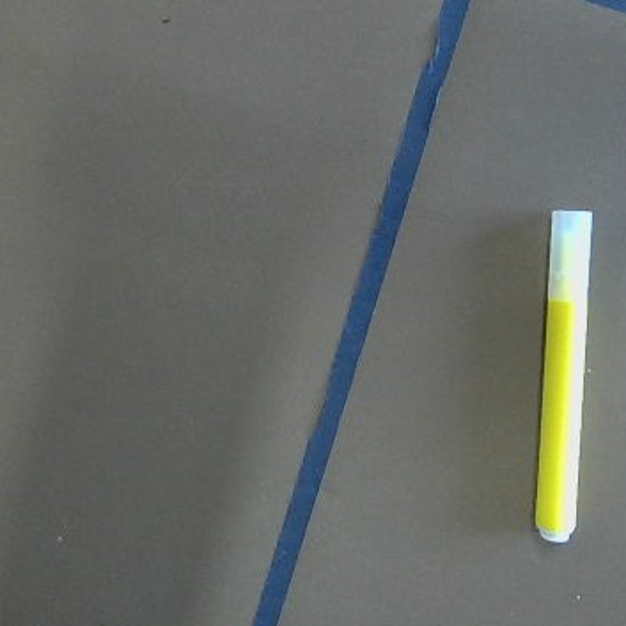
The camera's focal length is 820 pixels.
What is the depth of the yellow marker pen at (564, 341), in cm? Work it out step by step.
Real span ≈ 13.3 cm
Opposite edges: (554, 541), (572, 212)
Span in the image = √((572 − 554)² + (541 − 212)²) = 329 px
Depth = focal length × real span / span in the image = 820 × 13.3 / 329 = 33.1 cm
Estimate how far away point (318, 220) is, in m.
0.334
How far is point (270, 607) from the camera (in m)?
0.345
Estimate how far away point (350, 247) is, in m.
0.334
